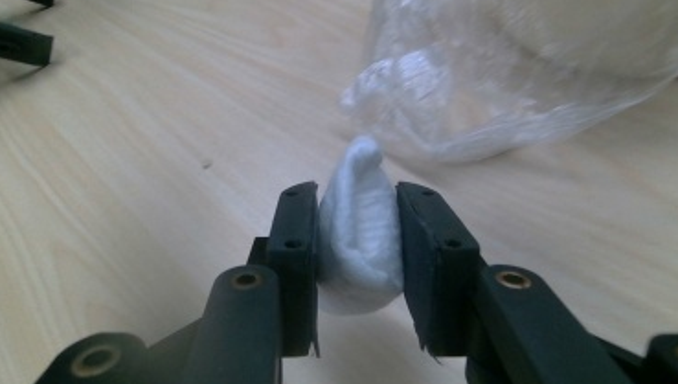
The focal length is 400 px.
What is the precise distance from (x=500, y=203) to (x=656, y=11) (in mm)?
84

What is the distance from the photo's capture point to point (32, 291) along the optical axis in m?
0.18

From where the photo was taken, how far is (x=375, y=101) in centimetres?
17.7

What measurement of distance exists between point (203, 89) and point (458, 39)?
0.15 metres

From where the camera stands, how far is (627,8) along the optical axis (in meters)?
0.15

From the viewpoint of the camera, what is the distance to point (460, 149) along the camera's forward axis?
0.17 metres

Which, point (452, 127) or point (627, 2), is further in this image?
point (452, 127)

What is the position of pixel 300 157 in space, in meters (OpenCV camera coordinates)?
(-0.019, -0.017, 0.196)

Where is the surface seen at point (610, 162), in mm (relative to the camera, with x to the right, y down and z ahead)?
(112, -12, 169)

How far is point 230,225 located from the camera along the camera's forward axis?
0.18 m

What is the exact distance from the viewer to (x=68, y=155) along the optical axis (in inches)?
8.81

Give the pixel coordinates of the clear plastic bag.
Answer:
(520, 72)

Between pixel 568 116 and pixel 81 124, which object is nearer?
pixel 568 116

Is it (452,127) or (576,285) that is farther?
(452,127)

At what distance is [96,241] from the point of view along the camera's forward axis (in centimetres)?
18.6

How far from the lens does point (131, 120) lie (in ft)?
0.76

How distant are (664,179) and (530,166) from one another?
4.8 centimetres
